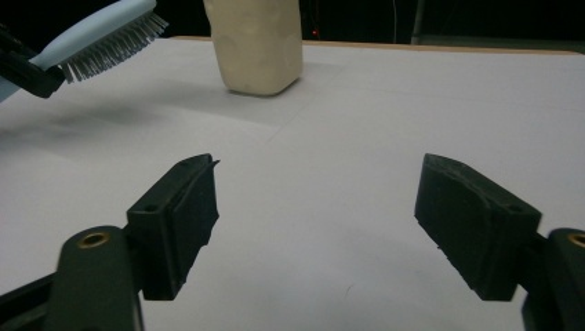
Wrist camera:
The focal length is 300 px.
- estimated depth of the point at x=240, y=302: 0.14 m.
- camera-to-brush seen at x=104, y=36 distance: 0.27 m.
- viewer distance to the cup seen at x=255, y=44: 0.30 m.
